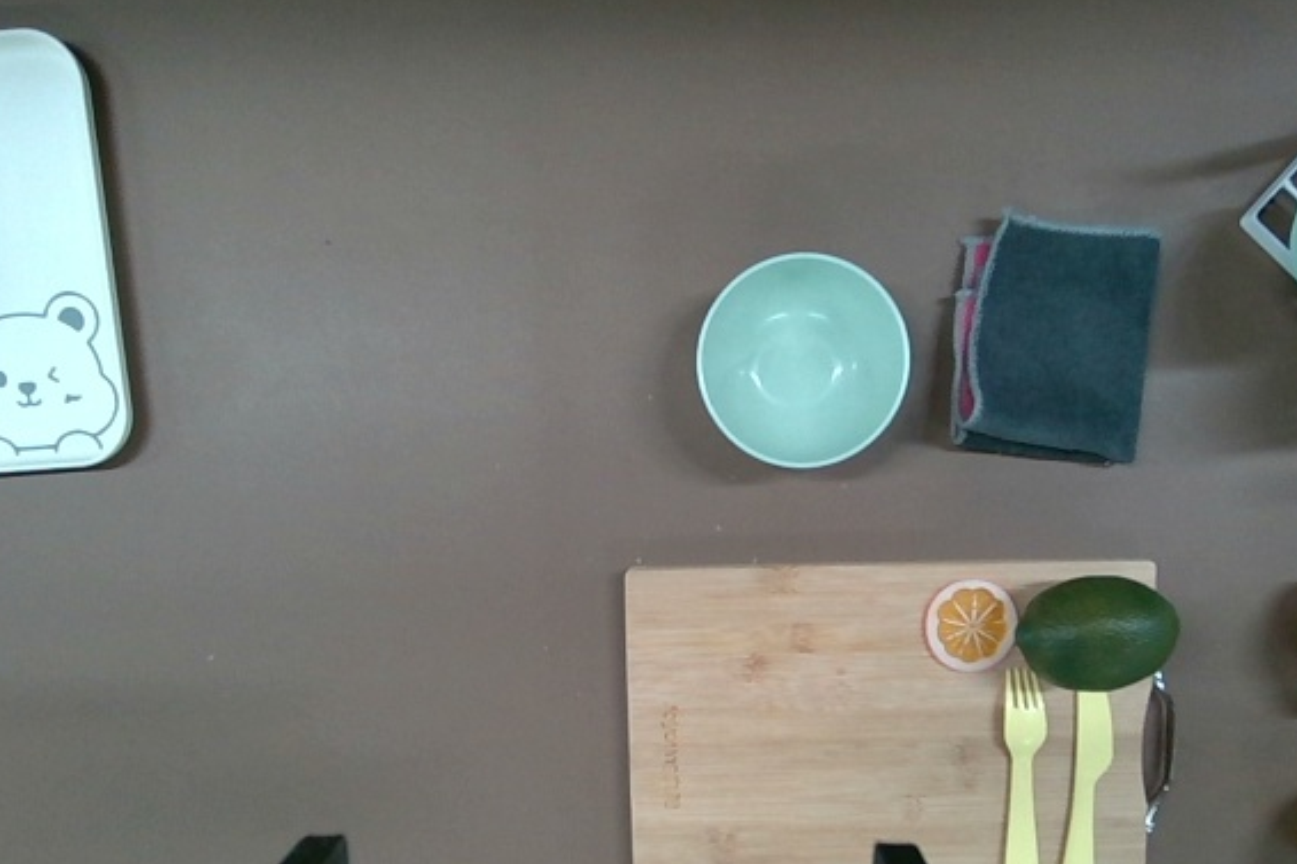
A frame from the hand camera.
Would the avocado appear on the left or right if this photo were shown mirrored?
left

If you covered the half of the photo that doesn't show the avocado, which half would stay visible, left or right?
right

